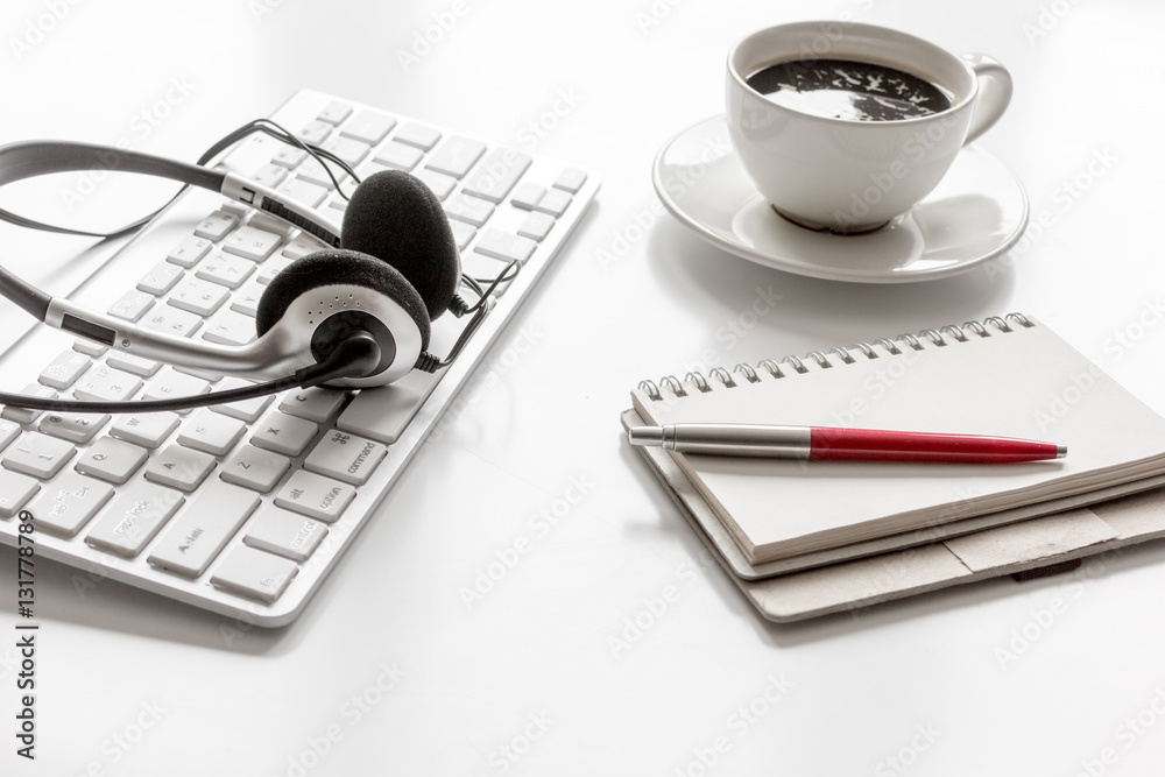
Of the white saucer located at (869, 256) and the red pen barrel located at (923, 447), the one sitting further away is the white saucer.
The breadth of the ballpoint pen located at (838, 445) is about 0.4 inches.
The physical length of the white saucer located at (869, 256) comes to roughly 5.4 inches.
Looking through the camera, the keyboard key located at (203, 529) is about 19.6 inches away.
The breadth of the white coffee cup located at (854, 148) is about 3.9 inches.
Seen from the camera, the ballpoint pen located at (838, 445) lies at a depth of 20.5 inches.
Physically, the ballpoint pen located at (838, 445) is about 5.3 inches in length.
